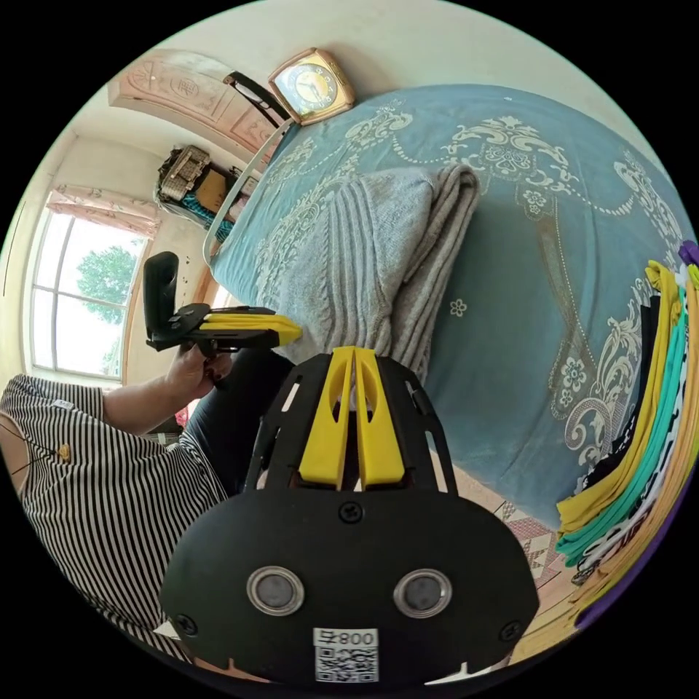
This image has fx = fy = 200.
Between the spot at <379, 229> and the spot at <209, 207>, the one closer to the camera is the spot at <379, 229>.
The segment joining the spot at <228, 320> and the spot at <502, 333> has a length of 0.302 m.
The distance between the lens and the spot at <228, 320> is 0.205 m.
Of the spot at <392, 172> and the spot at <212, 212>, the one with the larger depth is the spot at <212, 212>.
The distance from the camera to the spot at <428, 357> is 0.219 m.
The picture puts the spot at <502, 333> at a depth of 0.183 m.
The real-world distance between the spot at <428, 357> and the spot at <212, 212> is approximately 2.281 m.
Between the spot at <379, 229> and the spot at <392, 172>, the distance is 0.107 m.
